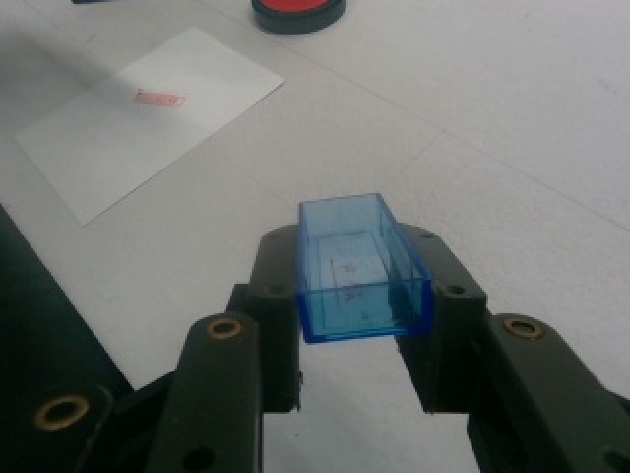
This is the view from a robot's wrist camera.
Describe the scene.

A black two-fingered gripper holds a translucent blue, box-shaped object above a pale surface. A white sheet of paper with a small red mark lies to the left, and a round red and black object is partly visible at the top.

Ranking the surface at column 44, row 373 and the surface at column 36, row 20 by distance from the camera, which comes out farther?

The surface at column 36, row 20

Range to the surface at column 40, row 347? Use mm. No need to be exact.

198mm

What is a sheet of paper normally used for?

It is normally used for writing, drawing or printing on.

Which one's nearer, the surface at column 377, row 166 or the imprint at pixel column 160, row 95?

The surface at column 377, row 166

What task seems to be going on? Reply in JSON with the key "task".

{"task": "stamping a mark onto paper"}

